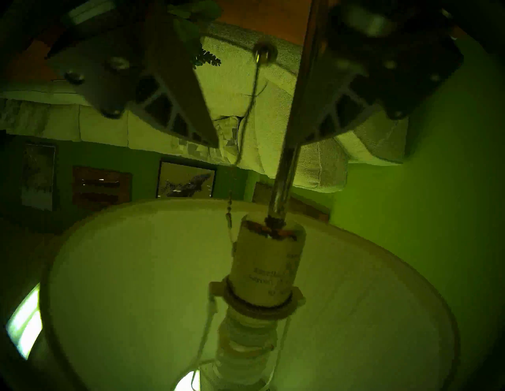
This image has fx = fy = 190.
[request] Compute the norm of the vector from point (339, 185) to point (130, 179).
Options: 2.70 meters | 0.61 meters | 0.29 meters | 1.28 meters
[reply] 2.70 meters
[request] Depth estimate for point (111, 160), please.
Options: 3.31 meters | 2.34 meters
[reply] 2.34 meters
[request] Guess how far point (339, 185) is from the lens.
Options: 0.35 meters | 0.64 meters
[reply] 0.64 meters
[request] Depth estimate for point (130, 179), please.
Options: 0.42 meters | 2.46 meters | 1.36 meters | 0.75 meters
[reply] 2.46 meters
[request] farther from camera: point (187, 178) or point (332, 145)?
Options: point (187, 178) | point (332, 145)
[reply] point (187, 178)
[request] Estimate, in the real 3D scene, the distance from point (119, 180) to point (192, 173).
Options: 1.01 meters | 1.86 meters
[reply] 1.01 meters
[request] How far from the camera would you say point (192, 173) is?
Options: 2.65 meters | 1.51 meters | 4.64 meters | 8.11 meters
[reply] 2.65 meters
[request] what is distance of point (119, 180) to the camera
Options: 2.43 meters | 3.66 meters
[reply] 2.43 meters
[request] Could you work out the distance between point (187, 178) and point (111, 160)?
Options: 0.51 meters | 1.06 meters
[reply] 1.06 meters
